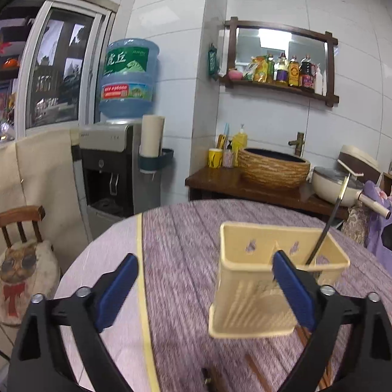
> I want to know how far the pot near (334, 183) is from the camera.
Roughly 62 cm.
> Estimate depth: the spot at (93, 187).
82 cm, roughly.
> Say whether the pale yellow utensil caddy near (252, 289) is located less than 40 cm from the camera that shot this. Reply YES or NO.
YES.
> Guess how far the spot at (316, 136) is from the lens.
The depth is 93 cm.
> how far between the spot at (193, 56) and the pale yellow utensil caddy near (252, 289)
92 cm or so.
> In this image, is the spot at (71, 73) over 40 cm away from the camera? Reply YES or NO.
YES.
